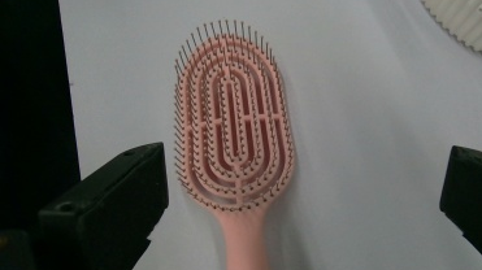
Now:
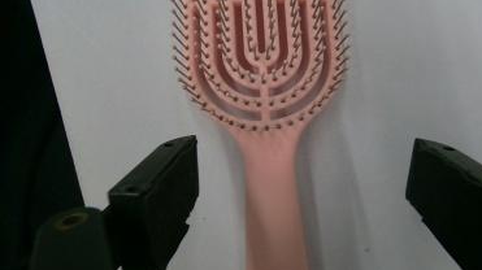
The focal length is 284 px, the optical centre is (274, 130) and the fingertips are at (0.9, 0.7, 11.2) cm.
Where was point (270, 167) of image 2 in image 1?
[243, 239]
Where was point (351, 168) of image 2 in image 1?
[311, 237]
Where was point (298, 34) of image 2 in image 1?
[260, 141]
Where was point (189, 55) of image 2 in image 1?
[185, 161]
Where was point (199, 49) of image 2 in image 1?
[192, 157]
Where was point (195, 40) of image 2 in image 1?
[189, 152]
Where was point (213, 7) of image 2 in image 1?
[202, 128]
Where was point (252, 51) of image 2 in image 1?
[229, 155]
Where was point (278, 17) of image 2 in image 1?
[246, 132]
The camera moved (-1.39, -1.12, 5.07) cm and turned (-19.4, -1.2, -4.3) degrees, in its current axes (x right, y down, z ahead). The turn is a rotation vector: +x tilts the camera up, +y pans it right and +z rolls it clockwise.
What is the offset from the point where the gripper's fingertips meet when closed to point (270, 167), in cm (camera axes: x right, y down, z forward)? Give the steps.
Match in image 1: (243, 239)
Lens distortion: small
Corrected for the turn = (243, 239) rotated by (19.4, 1.2, 4.3) degrees = (247, 136)
Disparity in y = 136 - 167 = -31 px
Pixels from centre = 136 - 130 = 6 px
Depth = (focal length × move down - pixels from centre × move ahead) / disparity = (284 × (-1.12) - 6 × 5.07) / (-31) = (-318.08 - 30.42) / (-31) = -348.5 / (-31) = 11.2 cm
Right of the camera = (x - centre x) × depth / focal length = (270 - 274) × 11.2 / 284 = -0.2 cm
Down from the camera = (y - centre y) × depth / focal length = (167 - 130) × 11.2 / 284 = 1.5 cm
From the fingertips = (right, down, depth) - fingertips = (-0.2, 1.5, 11.2) - (0.9, 0.7, 11.2) = (-1.1, 0.8, 0.0) cm
Between the fingers? yes
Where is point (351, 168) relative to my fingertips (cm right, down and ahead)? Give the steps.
Match in image 1: (311, 237)
Lens distortion: small
Corrected for the turn = (311, 237) rotated by (19.4, 1.2, 4.3) degrees = (310, 139)
Disparity in x = 310 - 351 = -41 px
Pixels from centre = 310 - 274 = 36 px
Depth = (focal length × move right - pixels from centre × move ahead) / disparity = (284 × (-1.39) - 36 × 5.07) / (-41) = (-394.76 - 182.52) / (-41) = -577.28 / (-41) = 14.1 cm
Right of the camera = (x - centre x) × depth / focal length = (351 - 274) × 14.1 / 284 = 3.8 cm
Down from the camera = (y - centre y) × depth / focal length = (168 - 130) × 14.1 / 284 = 1.9 cm
From the fingertips = (right, down, depth) - fingertips = (3.8, 1.9, 14.1) - (0.9, 0.7, 11.2) = (2.9, 1.2, 2.9) cm
Between the fingers? no
